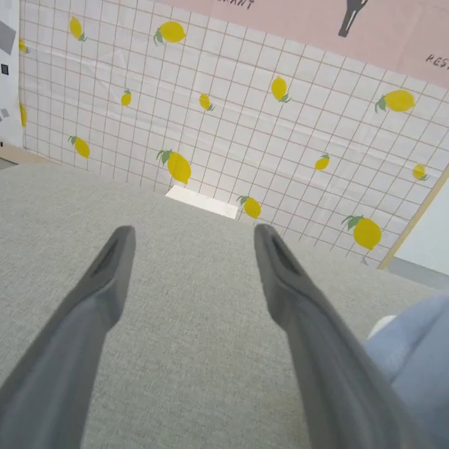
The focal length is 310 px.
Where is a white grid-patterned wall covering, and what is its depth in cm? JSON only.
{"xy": [252, 144], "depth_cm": 87.7}
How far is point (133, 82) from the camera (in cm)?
89.3
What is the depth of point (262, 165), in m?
0.896
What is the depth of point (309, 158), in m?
0.850
